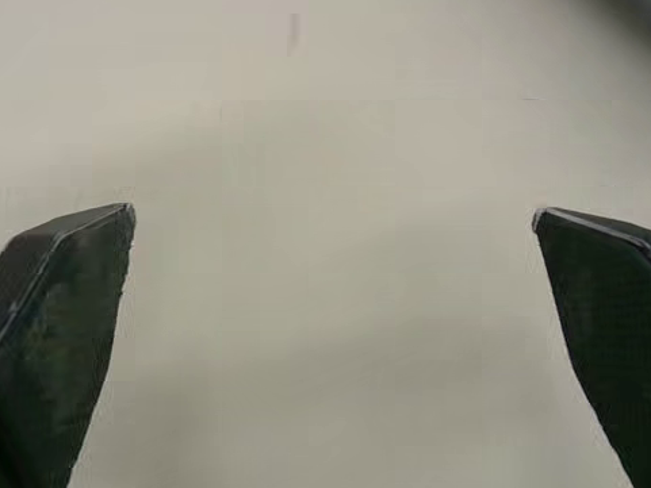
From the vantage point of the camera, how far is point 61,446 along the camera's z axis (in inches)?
2.65

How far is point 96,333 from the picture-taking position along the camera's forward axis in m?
0.078

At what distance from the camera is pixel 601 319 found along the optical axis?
0.080 metres

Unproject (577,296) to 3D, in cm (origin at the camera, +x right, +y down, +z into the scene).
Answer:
(4.1, 0.9, 8.7)

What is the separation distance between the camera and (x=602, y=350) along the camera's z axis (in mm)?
80

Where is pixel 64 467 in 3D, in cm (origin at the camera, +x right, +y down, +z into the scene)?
(-3.5, 3.0, 6.8)

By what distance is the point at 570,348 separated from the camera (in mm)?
90

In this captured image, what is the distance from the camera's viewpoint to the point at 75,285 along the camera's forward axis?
2.79 inches

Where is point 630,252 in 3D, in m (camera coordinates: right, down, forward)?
(0.041, 0.001, 0.072)

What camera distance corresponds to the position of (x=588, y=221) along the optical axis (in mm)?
84

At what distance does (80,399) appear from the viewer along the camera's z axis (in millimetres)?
72

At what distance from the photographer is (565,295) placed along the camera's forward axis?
91 millimetres
